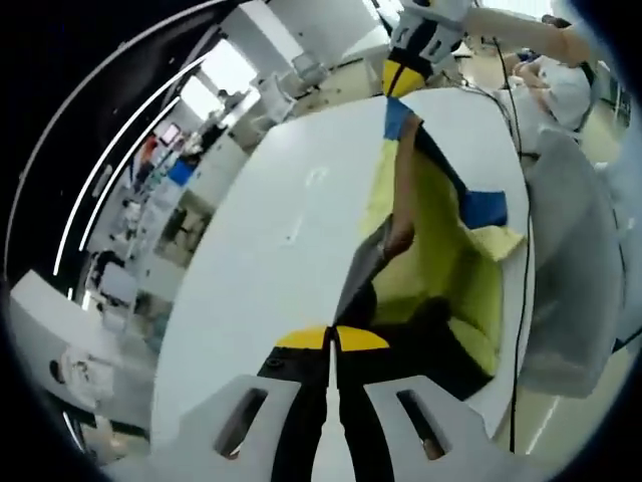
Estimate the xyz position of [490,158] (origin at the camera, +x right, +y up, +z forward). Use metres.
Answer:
(0.396, 0.190, 0.387)

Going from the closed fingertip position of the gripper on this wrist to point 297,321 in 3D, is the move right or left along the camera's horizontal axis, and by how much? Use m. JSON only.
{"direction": "left", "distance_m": 0.068}

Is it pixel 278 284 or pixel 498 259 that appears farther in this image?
pixel 278 284

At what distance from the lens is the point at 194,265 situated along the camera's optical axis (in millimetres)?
829

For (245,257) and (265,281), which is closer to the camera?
(265,281)

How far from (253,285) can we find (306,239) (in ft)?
0.68

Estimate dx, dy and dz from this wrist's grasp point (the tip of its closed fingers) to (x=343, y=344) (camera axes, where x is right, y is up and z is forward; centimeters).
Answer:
(0.9, 0.0, -3.6)

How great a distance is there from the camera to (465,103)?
0.51 metres

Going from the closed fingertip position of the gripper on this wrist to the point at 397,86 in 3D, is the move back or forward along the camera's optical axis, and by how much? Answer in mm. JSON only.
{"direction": "forward", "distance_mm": 66}

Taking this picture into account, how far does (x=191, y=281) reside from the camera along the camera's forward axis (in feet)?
2.56

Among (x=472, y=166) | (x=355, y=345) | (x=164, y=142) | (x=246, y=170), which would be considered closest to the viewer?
(x=355, y=345)

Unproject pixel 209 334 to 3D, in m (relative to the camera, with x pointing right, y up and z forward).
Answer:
(-0.395, -0.328, 0.563)

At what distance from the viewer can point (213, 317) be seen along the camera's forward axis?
1.941 ft

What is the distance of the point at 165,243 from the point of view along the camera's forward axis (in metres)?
2.61

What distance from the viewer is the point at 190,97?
182.42 inches

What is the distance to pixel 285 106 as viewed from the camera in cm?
209.8

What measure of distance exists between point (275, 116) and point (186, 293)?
6.537 feet

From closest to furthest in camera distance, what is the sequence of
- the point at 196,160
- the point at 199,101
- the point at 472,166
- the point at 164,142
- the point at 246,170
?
the point at 472,166
the point at 246,170
the point at 196,160
the point at 164,142
the point at 199,101

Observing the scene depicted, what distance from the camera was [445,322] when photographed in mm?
284

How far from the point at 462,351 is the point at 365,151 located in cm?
58.5

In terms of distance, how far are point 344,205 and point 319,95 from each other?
352.1cm

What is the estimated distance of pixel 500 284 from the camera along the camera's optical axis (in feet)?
0.88

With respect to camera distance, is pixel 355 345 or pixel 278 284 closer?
pixel 355 345

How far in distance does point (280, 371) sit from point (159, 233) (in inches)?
92.23

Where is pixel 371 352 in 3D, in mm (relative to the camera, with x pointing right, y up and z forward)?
(18, -50, 79)

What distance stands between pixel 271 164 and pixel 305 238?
507 mm

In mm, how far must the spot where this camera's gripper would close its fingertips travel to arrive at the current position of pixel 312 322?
331
